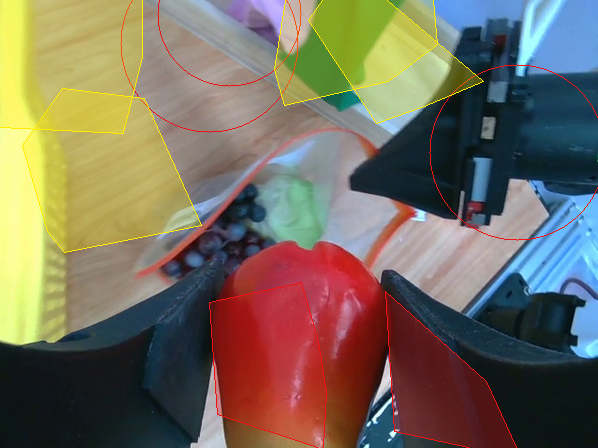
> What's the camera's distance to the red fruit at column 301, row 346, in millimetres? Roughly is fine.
About 99 millimeters
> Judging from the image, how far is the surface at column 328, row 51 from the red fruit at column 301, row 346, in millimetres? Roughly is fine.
About 328 millimeters
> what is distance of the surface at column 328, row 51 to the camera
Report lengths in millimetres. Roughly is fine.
About 354 millimeters
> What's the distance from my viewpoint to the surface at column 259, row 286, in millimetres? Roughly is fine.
About 109 millimeters
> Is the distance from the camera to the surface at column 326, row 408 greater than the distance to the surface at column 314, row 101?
No
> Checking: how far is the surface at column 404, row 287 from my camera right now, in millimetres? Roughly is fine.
About 118 millimeters
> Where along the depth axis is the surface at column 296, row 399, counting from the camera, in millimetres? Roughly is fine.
About 95 millimeters
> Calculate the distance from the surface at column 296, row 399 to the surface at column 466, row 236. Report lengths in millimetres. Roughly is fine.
About 550 millimeters
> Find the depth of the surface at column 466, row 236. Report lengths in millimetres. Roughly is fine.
About 578 millimeters
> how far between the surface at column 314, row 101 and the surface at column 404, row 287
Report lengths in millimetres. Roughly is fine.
About 432 millimeters
